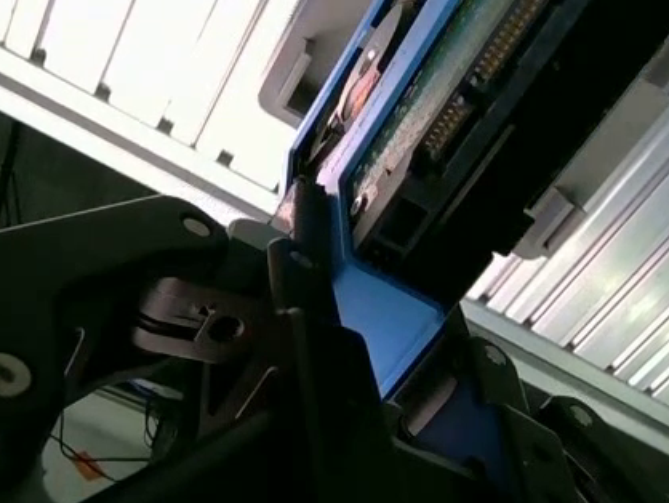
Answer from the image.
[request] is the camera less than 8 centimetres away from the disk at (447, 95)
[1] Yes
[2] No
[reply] 2
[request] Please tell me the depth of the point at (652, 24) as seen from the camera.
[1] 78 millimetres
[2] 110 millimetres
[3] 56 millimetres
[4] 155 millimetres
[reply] 2
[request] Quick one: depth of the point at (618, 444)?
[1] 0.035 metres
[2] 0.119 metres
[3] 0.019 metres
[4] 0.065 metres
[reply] 2
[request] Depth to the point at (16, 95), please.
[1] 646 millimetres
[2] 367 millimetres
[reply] 2
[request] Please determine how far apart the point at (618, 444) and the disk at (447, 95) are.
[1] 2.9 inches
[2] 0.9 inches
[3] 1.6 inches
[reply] 1
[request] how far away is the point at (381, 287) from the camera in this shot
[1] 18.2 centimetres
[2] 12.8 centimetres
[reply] 2
